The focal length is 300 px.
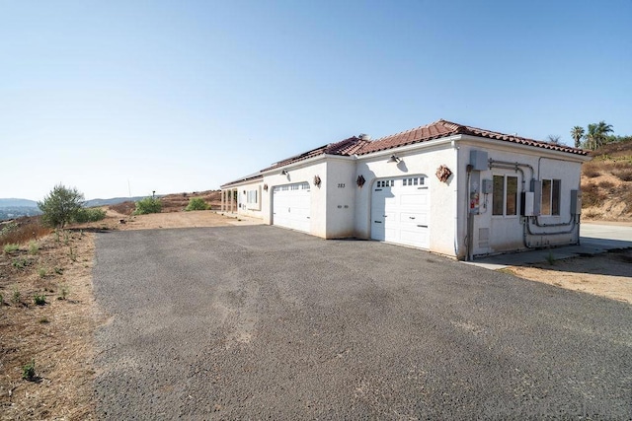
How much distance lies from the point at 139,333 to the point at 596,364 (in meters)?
5.70

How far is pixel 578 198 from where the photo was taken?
453 inches

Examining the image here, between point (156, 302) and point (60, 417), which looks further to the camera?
point (156, 302)

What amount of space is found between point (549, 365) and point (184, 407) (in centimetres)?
390

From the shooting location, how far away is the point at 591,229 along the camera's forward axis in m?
18.1

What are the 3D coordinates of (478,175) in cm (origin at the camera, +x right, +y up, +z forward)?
(492, 108, 895)

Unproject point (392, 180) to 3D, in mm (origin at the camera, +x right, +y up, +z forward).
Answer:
(2966, 1148, 11438)

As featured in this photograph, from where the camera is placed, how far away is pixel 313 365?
3.32 meters

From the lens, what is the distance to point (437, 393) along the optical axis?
2852mm

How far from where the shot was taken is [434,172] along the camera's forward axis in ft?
30.8

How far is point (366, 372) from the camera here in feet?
10.5

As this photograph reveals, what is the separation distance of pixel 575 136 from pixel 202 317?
7406 cm

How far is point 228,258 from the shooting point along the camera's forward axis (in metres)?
8.98

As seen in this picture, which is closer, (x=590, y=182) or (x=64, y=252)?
(x=64, y=252)

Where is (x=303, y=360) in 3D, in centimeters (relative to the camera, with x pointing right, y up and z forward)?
(-14, -174, 342)

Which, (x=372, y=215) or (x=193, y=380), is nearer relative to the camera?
(x=193, y=380)

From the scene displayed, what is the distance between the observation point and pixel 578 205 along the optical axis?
1147 cm

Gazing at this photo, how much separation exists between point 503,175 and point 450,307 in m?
6.50

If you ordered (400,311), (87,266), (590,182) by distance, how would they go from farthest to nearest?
(590,182) → (87,266) → (400,311)

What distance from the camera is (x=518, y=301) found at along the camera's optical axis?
5.41 m

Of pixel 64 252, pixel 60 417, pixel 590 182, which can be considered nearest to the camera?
pixel 60 417

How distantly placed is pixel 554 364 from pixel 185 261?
8.36 meters

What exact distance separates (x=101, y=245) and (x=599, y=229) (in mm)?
26630
